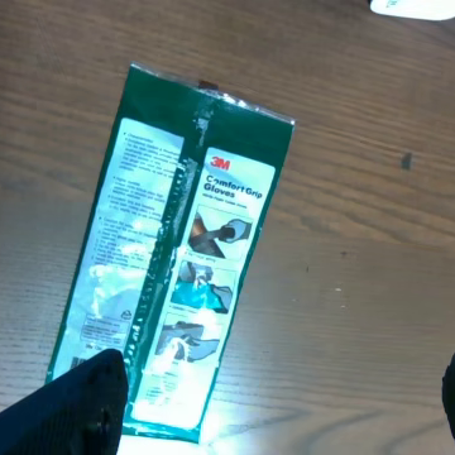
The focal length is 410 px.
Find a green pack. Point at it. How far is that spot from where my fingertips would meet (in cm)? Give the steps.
Where the fingertips would meet: at (278, 373), depth ~ 9.5 cm
Green pack: at (199, 144), depth ~ 33.3 cm
Forward = object depth - fingertip depth = 33.3 - 9.5 = 23.8 cm
Right of the fingertips ~ -6.7 cm
Down from the fingertips ~ -10.1 cm
Straight-line distance = sqrt(forward**2 + right**2 + down**2) = sqrt(23.8**2 + (-6.7)**2 + (-10.1)**2) = 26.7 cm
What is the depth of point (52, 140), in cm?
31.4
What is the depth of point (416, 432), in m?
0.45
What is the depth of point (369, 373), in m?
0.42
